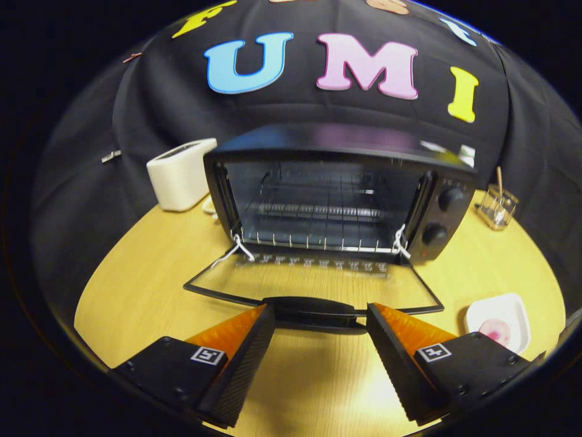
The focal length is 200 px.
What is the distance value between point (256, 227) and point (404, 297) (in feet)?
0.840

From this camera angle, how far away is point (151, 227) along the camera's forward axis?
0.392m

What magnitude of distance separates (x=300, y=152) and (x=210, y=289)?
237 mm

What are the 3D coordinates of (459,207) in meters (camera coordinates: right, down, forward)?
(0.194, -0.017, 0.171)

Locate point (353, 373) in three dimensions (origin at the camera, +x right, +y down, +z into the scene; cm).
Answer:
(5.7, 19.1, 14.0)

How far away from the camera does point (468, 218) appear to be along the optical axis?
35.2 centimetres

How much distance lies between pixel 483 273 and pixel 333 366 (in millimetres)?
316

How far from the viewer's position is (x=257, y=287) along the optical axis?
0.256 m

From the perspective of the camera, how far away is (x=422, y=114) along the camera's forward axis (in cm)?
50.3

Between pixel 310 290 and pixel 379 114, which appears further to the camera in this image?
pixel 379 114

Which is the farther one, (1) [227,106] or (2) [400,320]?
(1) [227,106]

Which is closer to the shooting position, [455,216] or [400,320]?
[400,320]

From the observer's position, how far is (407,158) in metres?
0.164

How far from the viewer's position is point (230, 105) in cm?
55.0

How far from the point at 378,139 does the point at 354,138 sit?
0.034m

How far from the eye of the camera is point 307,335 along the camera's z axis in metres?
0.192

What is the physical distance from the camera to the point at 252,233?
31.0cm
